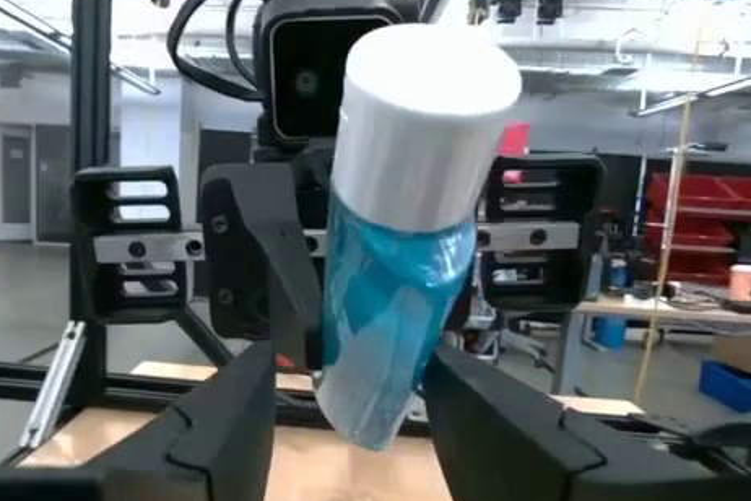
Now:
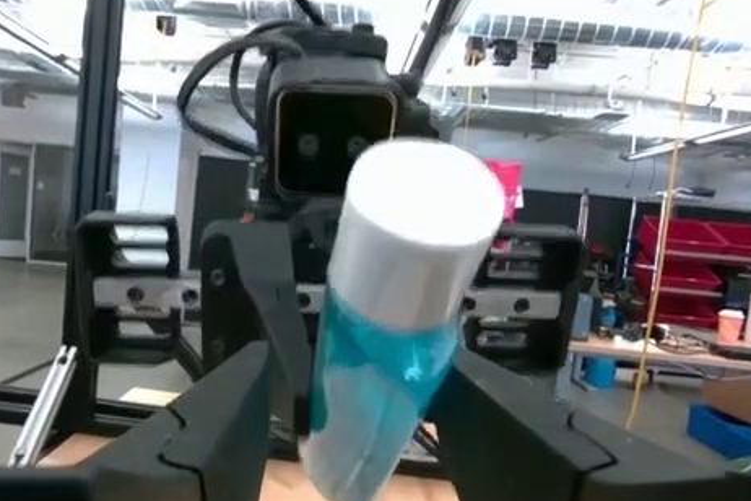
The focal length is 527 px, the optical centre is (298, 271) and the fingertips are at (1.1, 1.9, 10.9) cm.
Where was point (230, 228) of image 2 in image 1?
[229, 171]
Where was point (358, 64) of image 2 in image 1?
out of view
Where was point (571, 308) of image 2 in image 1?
[589, 246]
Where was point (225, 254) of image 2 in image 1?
[225, 198]
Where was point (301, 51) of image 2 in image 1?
out of view
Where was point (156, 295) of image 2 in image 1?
[159, 249]
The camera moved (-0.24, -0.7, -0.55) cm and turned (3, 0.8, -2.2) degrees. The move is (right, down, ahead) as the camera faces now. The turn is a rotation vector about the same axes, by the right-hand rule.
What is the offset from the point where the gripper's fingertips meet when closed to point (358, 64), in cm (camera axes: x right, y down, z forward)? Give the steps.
Match in image 1: out of view, so can't triangulate
Estimated depth ~ 20.9 cm
Right of the camera = (x - centre x) * depth / focal length = (358 - 298) * 20.9 / 527 = 2.4 cm
Down from the camera = (y - centre y) * depth / focal length = (64 - 271) * 20.9 / 527 = -8.2 cm
From the fingertips = (right, down, depth) - fingertips = (2.4, -8.2, 20.9) - (1.1, 1.9, 10.9) = (1.3, -10.1, 10.0) cm
Is that point where the fingertips would close? no
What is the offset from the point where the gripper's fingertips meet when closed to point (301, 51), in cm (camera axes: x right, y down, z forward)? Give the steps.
Match in image 1: out of view, so can't triangulate
Estimated depth ~ 21.8 cm
Right of the camera = (x - centre x) * depth / focal length = (301 - 298) * 21.8 / 527 = 0.1 cm
Down from the camera = (y - centre y) * depth / focal length = (51 - 271) * 21.8 / 527 = -9.1 cm
From the fingertips = (right, down, depth) - fingertips = (0.1, -9.1, 21.8) - (1.1, 1.9, 10.9) = (-1.0, -11.0, 10.9) cm
Is that point where the fingertips would close? no
